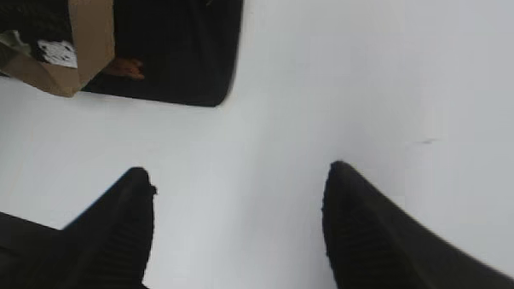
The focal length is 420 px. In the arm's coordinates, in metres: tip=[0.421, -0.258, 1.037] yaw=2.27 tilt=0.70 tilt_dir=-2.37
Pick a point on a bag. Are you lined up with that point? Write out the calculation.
Bag: at (182, 18)
Where the gripper would land, going straight down: (252, 220)
Offset right in the image: about -0.042 m
Offset up in the image: about 0.127 m
Image right, in the arm's axes = (cos(yaw), sin(yaw)) = (cos(2.27), sin(2.27)) = (-0.644, 0.765)
Image up, in the arm's axes = (-sin(yaw), cos(yaw)) = (-0.765, -0.644)
Move = offset right * image right + offset up * image up = -0.042 * (-0.644, 0.765) + 0.127 * (-0.765, -0.644) = (-0.070, -0.114) m
Target = tip + move = (0.421, -0.258) + (-0.070, -0.114) = (0.351, -0.372) m
Distance to move = sqrt((-0.070)^2 + (-0.114)^2) = 0.134 m
Lined up (within 0.02 m)? 0.134 >= 0.02, so no
